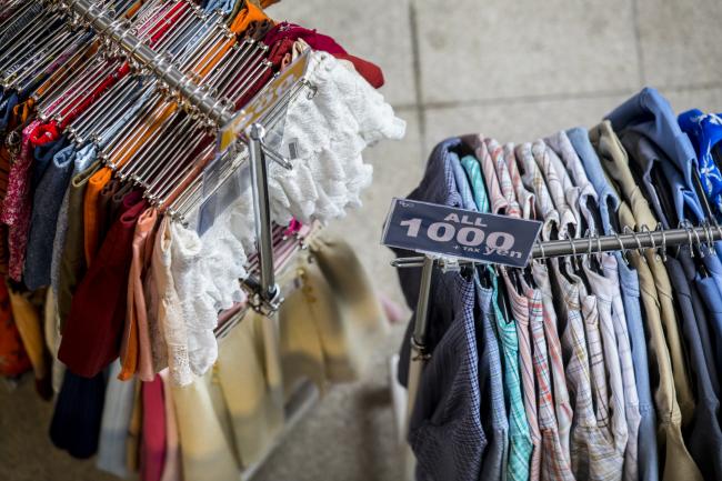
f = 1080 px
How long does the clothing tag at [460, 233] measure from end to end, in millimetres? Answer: 221 mm
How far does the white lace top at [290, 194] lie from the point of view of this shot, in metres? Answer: 1.702 m
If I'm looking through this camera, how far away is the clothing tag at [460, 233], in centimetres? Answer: 161.9 cm
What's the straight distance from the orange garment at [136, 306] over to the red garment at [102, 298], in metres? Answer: 0.057 m
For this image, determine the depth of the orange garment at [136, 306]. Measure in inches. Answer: 65.5 in
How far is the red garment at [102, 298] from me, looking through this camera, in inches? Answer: 65.9 in
